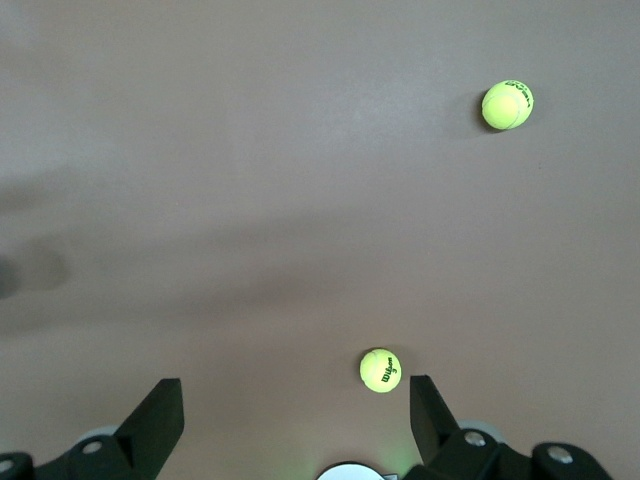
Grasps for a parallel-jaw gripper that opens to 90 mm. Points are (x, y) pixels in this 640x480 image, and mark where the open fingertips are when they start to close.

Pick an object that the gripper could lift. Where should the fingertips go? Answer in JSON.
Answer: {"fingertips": [[354, 372], [405, 362]]}

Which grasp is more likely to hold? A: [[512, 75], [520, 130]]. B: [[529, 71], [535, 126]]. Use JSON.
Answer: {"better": "A", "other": "slips"}

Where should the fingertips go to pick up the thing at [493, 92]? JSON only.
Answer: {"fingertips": [[498, 75], [509, 136]]}

